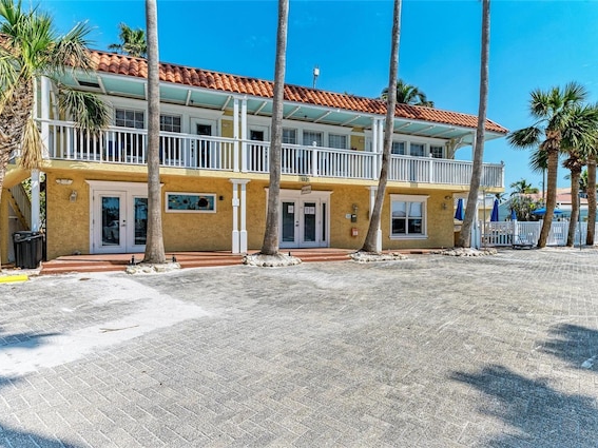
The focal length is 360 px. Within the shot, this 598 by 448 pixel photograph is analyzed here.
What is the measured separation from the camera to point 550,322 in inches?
220

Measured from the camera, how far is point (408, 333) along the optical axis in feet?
16.4

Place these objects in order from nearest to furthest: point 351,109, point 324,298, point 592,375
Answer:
point 592,375, point 324,298, point 351,109

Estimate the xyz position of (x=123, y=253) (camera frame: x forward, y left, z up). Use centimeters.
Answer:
(1284, 627, -106)

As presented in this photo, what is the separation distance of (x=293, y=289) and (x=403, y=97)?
2586 centimetres

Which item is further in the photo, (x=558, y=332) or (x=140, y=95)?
(x=140, y=95)

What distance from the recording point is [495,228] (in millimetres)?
19856

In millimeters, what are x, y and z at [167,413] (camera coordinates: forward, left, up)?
(2984, 1098, -1582)

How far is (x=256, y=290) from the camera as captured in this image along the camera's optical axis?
7.82 meters

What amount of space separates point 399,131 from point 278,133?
842 cm

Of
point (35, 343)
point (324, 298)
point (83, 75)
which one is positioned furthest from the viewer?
point (83, 75)

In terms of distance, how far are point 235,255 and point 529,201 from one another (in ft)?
118

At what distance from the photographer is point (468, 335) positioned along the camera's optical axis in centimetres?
490

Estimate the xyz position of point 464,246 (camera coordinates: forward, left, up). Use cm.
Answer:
(1510, -701, -94)

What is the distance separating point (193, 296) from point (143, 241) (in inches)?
284

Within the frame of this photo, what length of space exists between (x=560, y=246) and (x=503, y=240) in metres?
3.33

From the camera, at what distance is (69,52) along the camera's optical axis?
29.7 ft

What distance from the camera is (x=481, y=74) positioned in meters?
14.8

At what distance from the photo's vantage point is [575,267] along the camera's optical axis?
11942 millimetres

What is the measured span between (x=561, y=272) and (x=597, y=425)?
31.6ft

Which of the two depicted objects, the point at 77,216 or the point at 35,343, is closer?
the point at 35,343

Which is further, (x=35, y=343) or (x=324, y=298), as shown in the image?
(x=324, y=298)

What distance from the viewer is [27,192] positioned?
1725 cm
